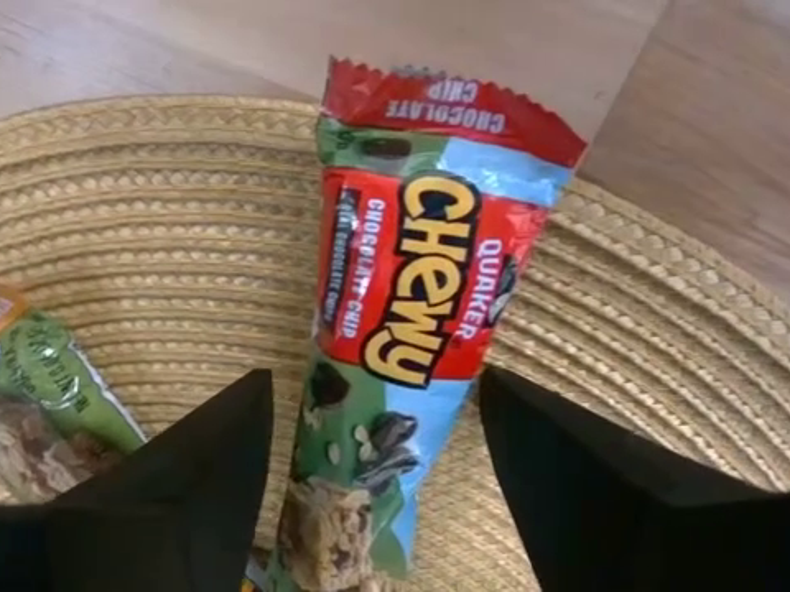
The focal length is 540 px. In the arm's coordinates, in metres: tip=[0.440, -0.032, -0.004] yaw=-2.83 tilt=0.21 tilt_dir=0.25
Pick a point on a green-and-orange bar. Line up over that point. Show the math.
Green-and-orange bar: pixel (17, 387)
Going straight down, the gripper lands at: (379, 387)
Offset right in the picture: about -0.071 m
Offset up in the picture: about 0.001 m
Picture right, in the arm's axes = (cos(yaw), sin(yaw)) = (cos(-2.83), sin(-2.83)) = (-0.952, -0.307)
Picture up, in the arm's axes = (-sin(yaw), cos(yaw)) = (0.307, -0.952)
Move = offset right * picture right + offset up * picture up = -0.071 * (-0.952, -0.307) + 0.001 * (0.307, -0.952) = (0.068, 0.021) m
Target = tip + move = (0.440, -0.032) + (0.068, 0.021) = (0.508, -0.011) m
Length of the move = sqrt(0.068^2 + 0.021^2) = 0.071 m
Lined up to begin with (within 0.02 m)? 0.071 >= 0.02, so no
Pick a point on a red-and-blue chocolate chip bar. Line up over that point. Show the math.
Red-and-blue chocolate chip bar: pixel (412, 313)
Going straight down, the gripper lands at: (379, 387)
Offset right in the picture: about 0.007 m
Offset up in the picture: about 0.024 m
Picture right, in the arm's axes = (cos(yaw), sin(yaw)) = (cos(-2.83), sin(-2.83)) = (-0.952, -0.307)
Picture up, in the arm's axes = (-sin(yaw), cos(yaw)) = (0.307, -0.952)
Move = offset right * picture right + offset up * picture up = 0.007 * (-0.952, -0.307) + 0.024 * (0.307, -0.952) = (0.001, -0.025) m
Target = tip + move = (0.440, -0.032) + (0.001, -0.025) = (0.441, -0.057) m
Length of the move = sqrt(0.001^2 + (-0.025)^2) = 0.025 m
Lined up to begin with (within 0.02 m)? 0.025 >= 0.02, so no
